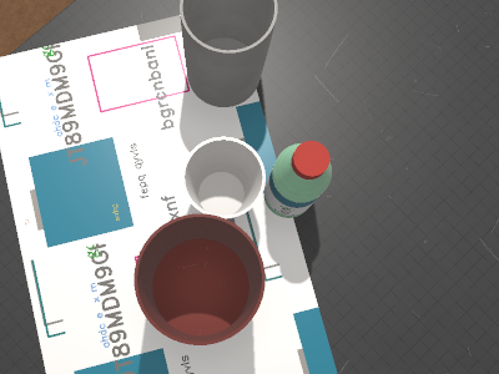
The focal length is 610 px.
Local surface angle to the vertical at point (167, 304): 90°
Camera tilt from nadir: 13°
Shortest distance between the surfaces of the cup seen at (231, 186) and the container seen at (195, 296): 0.8 cm
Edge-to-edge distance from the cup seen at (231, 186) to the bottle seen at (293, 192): 0.6 cm
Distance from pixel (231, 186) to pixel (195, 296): 12.0 cm
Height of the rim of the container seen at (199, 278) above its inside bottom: 13.4 cm
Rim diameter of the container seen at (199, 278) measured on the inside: 9.9 cm
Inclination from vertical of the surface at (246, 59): 0°
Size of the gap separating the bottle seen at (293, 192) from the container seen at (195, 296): 5.6 cm
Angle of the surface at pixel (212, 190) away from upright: 90°
